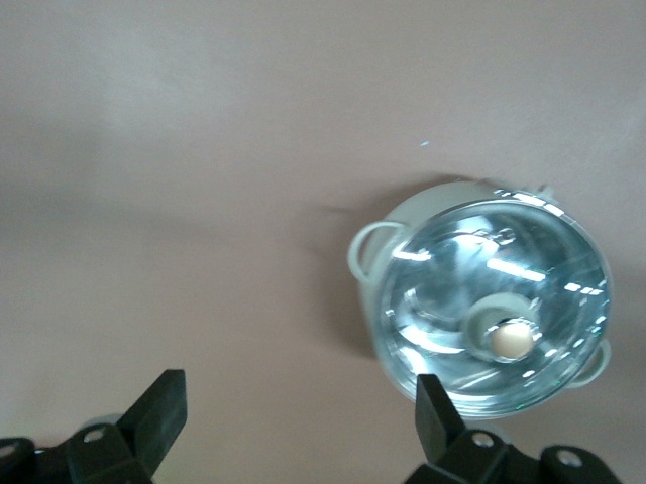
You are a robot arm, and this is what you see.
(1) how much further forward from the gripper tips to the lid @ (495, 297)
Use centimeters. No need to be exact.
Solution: 19 centimeters.
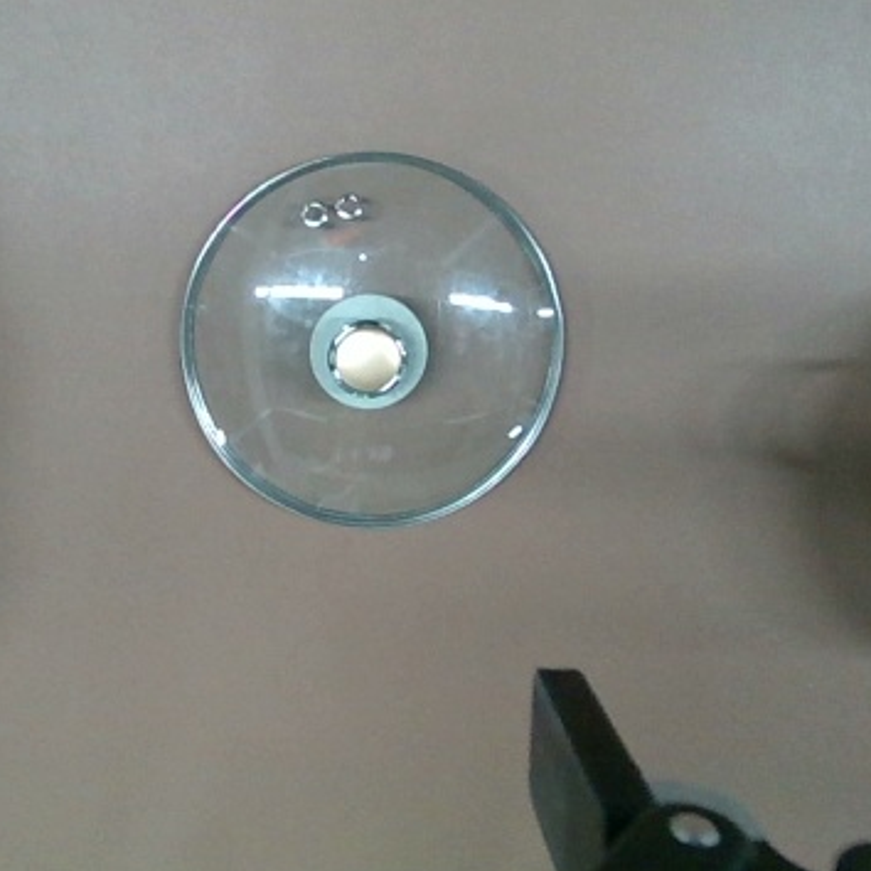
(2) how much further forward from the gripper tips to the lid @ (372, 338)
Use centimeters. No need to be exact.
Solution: 39 centimeters.
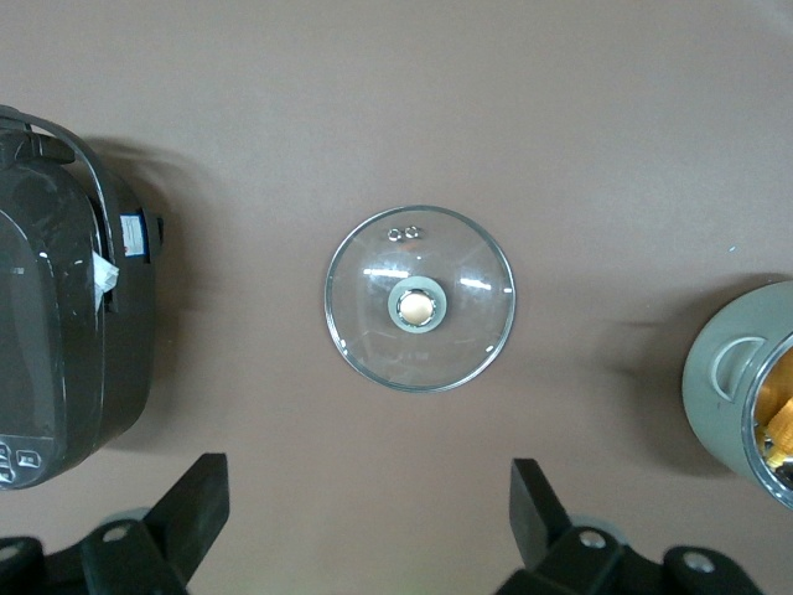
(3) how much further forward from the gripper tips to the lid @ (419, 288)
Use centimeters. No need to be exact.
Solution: 41 centimeters.
